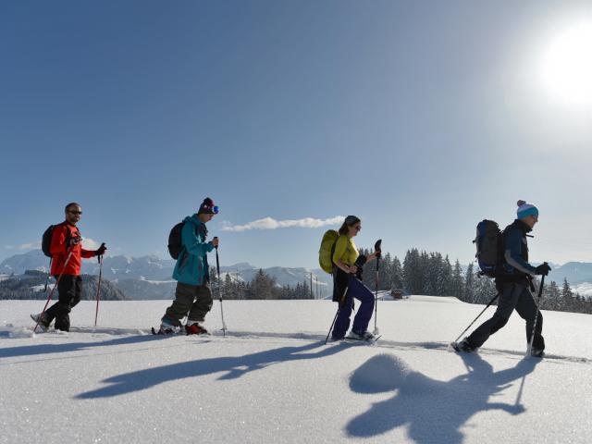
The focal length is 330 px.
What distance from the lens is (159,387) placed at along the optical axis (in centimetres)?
266

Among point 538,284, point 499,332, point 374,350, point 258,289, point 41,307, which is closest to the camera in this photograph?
point 374,350

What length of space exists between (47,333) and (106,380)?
3311 millimetres

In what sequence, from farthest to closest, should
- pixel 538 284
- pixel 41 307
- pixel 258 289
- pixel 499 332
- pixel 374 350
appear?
1. pixel 258 289
2. pixel 41 307
3. pixel 499 332
4. pixel 538 284
5. pixel 374 350

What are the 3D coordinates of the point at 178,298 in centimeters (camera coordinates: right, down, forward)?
(-188, 122, 533)

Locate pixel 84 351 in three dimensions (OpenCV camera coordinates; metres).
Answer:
(-2.48, 1.51, 3.91)

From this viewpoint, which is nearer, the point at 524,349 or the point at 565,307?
the point at 524,349

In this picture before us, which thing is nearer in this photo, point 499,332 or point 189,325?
point 189,325

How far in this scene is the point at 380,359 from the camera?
11.1ft

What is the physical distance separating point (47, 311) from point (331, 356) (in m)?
4.67

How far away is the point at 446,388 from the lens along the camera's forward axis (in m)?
2.94

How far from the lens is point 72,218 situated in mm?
5777

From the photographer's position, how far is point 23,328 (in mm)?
5102

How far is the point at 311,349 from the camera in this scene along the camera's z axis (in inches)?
175

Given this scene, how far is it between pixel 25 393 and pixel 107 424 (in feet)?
3.13

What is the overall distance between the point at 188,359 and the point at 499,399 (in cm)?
294

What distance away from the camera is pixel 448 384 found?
10.1 ft

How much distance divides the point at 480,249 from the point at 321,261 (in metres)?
2.42

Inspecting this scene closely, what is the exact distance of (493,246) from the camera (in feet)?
16.0

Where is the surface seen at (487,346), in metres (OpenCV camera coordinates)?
(2.93, 1.90, 5.10)

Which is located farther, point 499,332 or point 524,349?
point 499,332

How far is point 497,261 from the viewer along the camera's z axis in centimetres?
486

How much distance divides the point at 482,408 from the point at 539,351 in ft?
9.04
